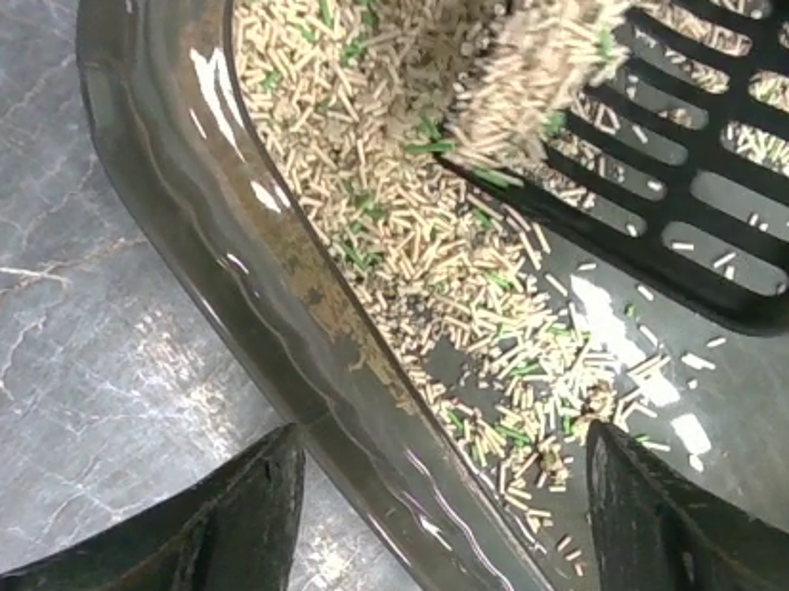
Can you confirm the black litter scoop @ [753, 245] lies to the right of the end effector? Yes.
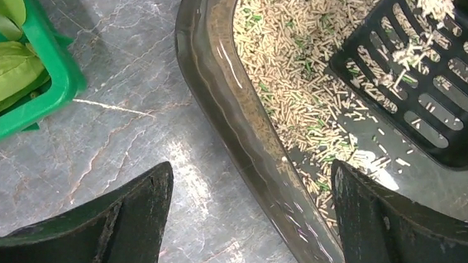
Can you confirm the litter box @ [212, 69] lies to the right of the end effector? No.
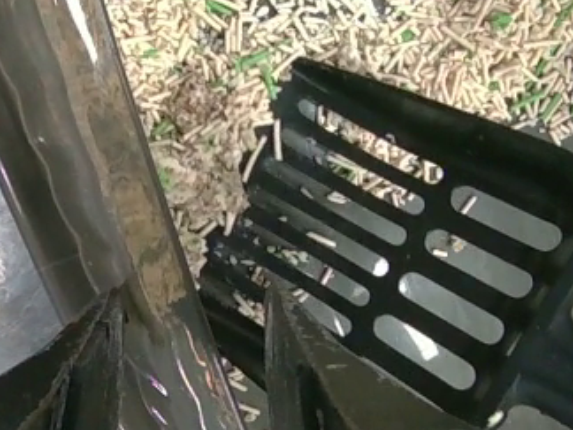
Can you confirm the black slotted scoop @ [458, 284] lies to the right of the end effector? Yes.
